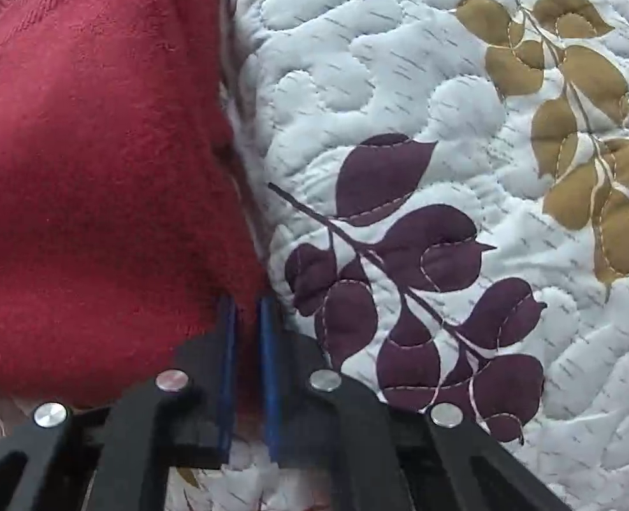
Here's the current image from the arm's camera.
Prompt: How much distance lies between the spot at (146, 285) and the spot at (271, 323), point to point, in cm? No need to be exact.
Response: 5 centimetres.

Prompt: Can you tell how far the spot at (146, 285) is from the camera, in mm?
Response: 120 millimetres.

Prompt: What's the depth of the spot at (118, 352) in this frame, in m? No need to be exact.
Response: 0.12 metres.

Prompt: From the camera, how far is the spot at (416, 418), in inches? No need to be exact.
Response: 3 inches.

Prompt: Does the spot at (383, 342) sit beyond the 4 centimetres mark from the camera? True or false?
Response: True.

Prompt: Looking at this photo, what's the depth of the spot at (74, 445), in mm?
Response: 60 millimetres.

